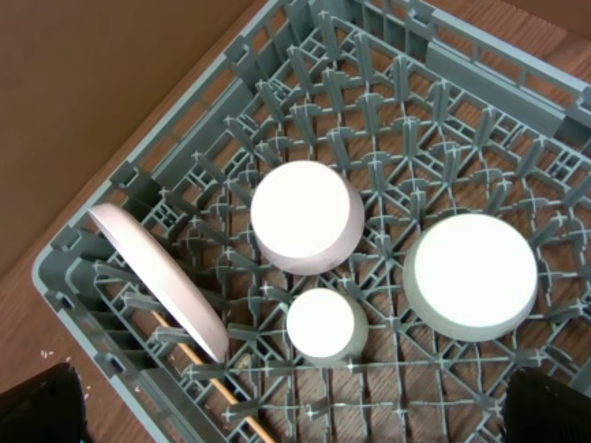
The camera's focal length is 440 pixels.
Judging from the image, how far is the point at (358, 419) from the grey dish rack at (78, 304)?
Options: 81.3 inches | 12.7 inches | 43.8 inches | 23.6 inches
12.7 inches
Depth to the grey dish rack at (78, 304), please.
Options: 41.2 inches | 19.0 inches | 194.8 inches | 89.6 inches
19.0 inches
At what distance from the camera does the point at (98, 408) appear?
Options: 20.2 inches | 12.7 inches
20.2 inches
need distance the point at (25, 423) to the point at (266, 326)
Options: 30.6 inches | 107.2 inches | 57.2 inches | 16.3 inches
16.3 inches
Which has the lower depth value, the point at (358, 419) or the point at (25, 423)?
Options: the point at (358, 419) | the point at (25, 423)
the point at (25, 423)
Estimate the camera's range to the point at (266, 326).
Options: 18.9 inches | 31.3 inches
18.9 inches
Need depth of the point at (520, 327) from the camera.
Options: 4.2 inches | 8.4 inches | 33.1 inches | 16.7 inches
16.7 inches
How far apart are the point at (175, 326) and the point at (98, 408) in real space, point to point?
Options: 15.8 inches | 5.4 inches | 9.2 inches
5.4 inches
